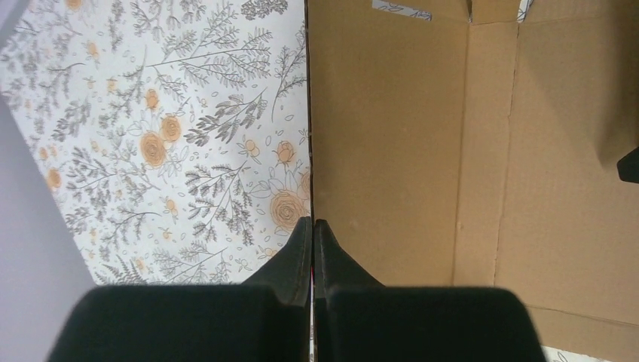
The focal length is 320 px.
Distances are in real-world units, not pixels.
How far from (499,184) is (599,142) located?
0.196 feet

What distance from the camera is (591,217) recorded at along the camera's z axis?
0.20 metres

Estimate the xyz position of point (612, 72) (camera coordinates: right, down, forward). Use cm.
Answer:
(16.9, -6.5, 18.6)

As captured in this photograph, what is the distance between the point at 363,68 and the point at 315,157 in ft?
0.18

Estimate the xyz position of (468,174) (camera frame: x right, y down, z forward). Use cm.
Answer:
(10.4, -0.7, 22.9)

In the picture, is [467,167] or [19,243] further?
[19,243]

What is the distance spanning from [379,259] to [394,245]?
15 mm

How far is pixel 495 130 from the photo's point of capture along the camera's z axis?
216 millimetres

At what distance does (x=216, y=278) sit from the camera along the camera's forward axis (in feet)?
1.21

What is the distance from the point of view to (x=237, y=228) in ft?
1.11

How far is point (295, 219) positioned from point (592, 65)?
9.47 inches

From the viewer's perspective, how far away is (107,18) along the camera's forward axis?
351mm

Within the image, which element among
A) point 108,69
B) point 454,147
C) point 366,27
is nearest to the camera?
point 366,27

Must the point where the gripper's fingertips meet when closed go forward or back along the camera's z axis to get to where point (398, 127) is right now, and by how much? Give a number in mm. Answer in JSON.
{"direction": "forward", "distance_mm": 37}

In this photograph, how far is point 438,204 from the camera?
22.1 centimetres

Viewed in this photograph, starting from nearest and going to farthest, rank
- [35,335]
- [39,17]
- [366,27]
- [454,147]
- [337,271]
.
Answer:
[337,271] → [366,27] → [454,147] → [39,17] → [35,335]

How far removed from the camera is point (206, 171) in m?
0.34

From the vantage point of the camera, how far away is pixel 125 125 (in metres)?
0.38

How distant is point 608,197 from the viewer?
0.649 ft

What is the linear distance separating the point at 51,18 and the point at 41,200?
270mm

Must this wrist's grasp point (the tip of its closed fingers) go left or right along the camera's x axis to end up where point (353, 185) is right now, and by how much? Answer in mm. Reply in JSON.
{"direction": "right", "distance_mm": 19}

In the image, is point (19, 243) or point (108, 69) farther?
point (19, 243)

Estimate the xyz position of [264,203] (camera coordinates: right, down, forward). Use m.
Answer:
(-0.055, 0.018, 0.316)

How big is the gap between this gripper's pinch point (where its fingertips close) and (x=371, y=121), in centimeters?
6.4

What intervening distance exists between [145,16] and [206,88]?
104mm

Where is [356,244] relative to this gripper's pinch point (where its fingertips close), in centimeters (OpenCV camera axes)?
(2.1, 1.4, 2.6)
